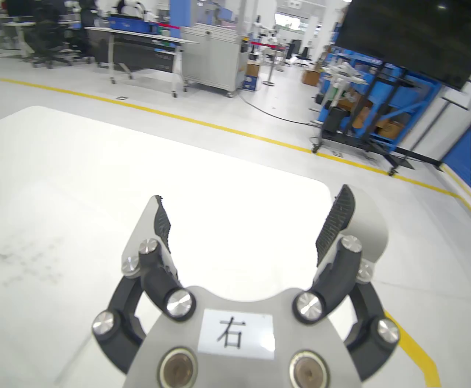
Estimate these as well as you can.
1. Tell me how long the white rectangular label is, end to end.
I'd put the white rectangular label at 0.9 inches.
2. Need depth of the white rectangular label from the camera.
I'd estimate 2.0 inches.
